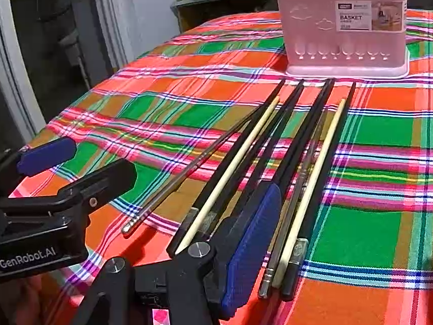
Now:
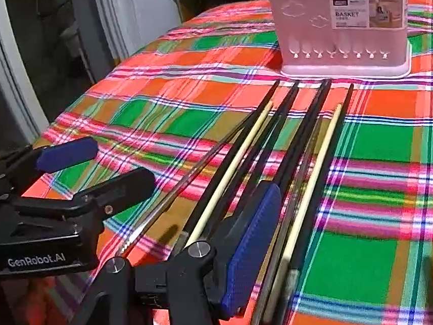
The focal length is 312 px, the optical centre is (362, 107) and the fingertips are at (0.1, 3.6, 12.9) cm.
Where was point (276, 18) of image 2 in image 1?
[284, 21]
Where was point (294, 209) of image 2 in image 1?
[302, 186]
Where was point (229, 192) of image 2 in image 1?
[237, 175]
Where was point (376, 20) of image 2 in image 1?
[377, 23]
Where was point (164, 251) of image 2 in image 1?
[171, 227]
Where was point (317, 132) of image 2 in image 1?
[323, 122]
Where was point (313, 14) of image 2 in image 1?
[319, 18]
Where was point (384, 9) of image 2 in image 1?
[385, 13]
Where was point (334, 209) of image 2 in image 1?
[341, 186]
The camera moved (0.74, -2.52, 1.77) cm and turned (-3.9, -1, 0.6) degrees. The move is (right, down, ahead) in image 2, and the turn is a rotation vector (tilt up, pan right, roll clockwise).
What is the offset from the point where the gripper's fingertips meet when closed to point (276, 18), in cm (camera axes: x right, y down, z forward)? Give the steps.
Match in image 1: (284, 21)
Lens distortion: small
Without the rotation = (284, 21) rotated by (3.9, 1, -0.6) degrees = (287, -1)
Parallax in y = -1 - 18 = -19 px
Pixels from centre = -1 - 107 = -108 px
Depth = (focal length * move down - pixels from centre * move ahead) / parallax = (312 * (-2.52) - (-108) * 1.77) / (-19) = (-786.24 - (-191.16)) / (-19) = -595.08 / (-19) = 31.3 cm
Right of the camera: about -9.1 cm
Down from the camera: about -9.5 cm
Offset = (right, down, depth) - fingertips = (-9.1, -9.5, 31.3) - (0.1, 3.6, 12.9) = (-9.2, -13.1, 18.4) cm
Between the fingers? no
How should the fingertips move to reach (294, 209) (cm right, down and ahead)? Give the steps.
Match in image 1: (302, 186)
Lens distortion: small
Without the rotation = (302, 186) rotated by (3.9, 1, -0.6) degrees = (309, 164)
Parallax in y = 164 - 209 = -45 px
Pixels from centre = 164 - 107 = 57 px
Depth = (focal length * move down - pixels from centre * move ahead) / parallax = (312 * (-2.52) - 57 * 1.77) / (-45) = (-786.24 - 100.89) / (-45) = -887.13 / (-45) = 19.7 cm
Right of the camera: about -4.5 cm
Down from the camera: about 6.8 cm
Offset = (right, down, depth) - fingertips = (-4.5, 6.8, 19.7) - (0.1, 3.6, 12.9) = (-4.6, 3.2, 6.8) cm
Between the fingers? no
